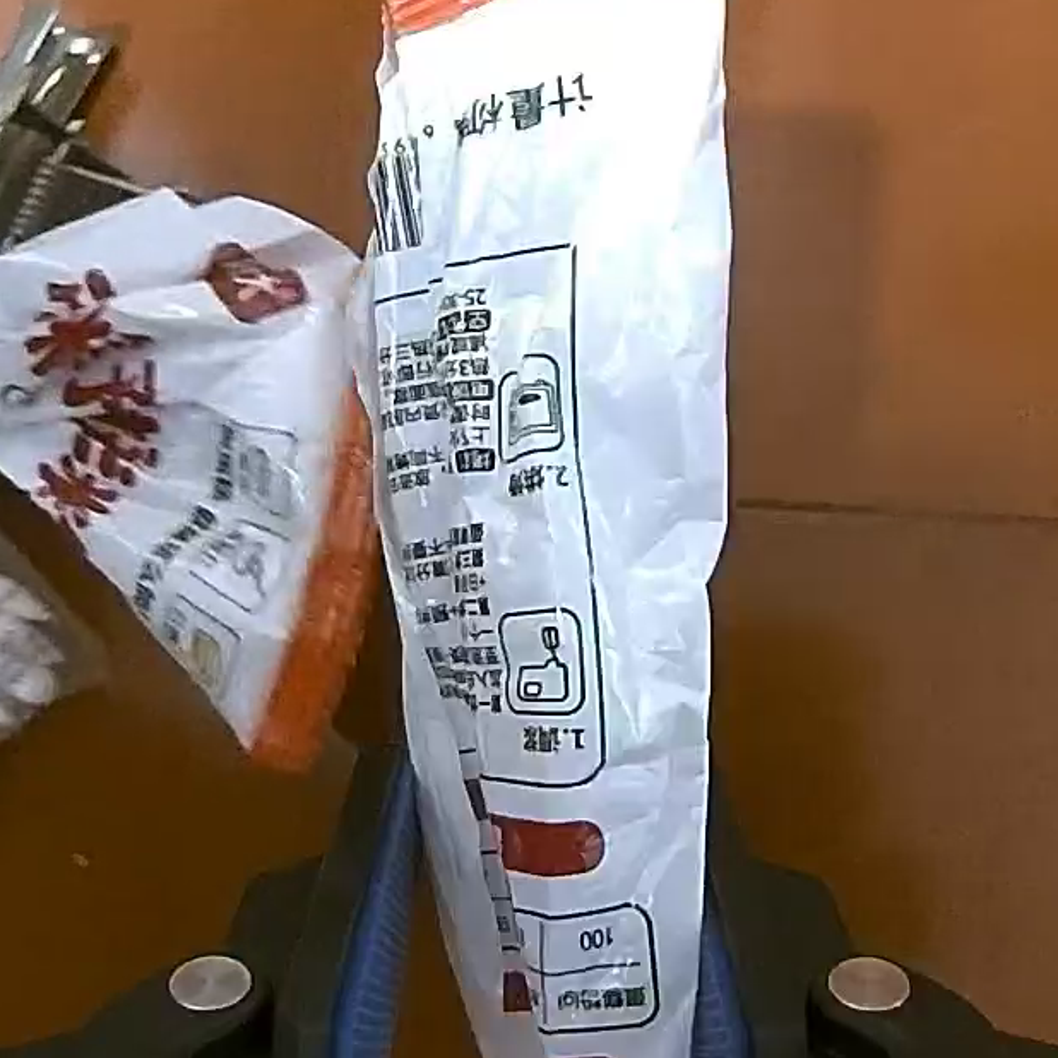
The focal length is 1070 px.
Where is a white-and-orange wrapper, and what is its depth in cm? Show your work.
Position in the image: (555, 444)
Edge pixels: (381, 522), (726, 525)
Size in pixels = √((726 - 381)² + (525 - 522)²) = 345 px
Real size ≈ 3.2 cm
Depth = focal length × real size / size in pixels = 1070 × 3.2 / 345 = 9.9 cm
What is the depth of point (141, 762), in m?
0.16
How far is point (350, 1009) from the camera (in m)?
0.08
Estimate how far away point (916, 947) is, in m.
0.14
